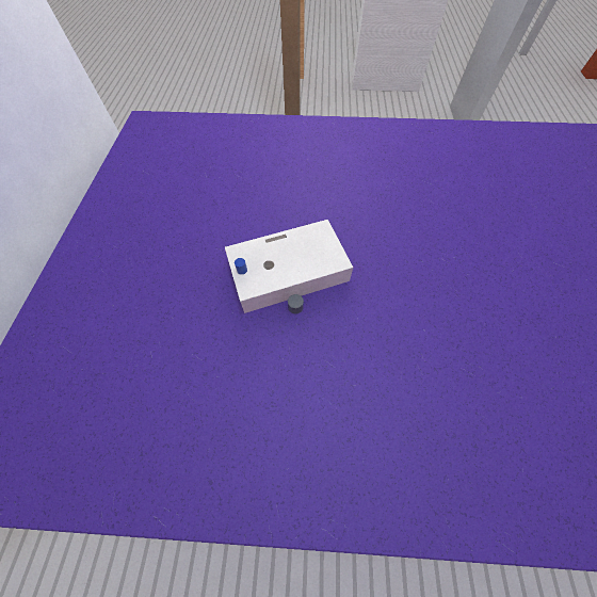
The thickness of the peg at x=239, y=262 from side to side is 1.7 centimetres.
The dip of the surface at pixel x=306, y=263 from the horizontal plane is 0°.
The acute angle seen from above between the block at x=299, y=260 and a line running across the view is 19°.
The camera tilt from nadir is 29°.
